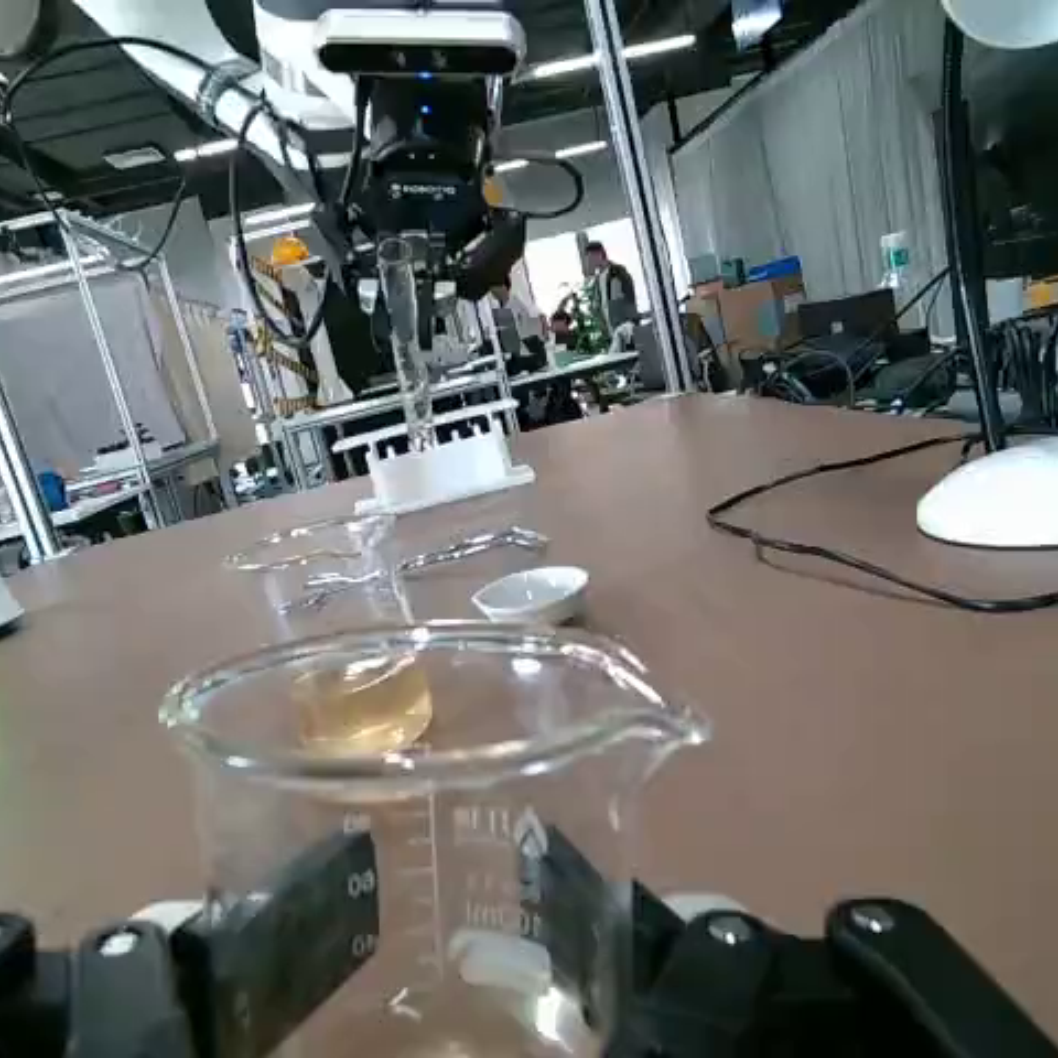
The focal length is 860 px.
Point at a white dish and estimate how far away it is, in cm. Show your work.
Location: (534, 596)
Opposite edges: (474, 595), (583, 595)
Span in the image = 583 - 474 = 109 px
Actual span ≈ 6.5 cm
Depth = focal length * actual span / span in the image = 860 * 6.5 / 109 = 51.3 cm
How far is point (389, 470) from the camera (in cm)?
101.7
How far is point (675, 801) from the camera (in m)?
0.294
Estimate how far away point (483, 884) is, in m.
0.124
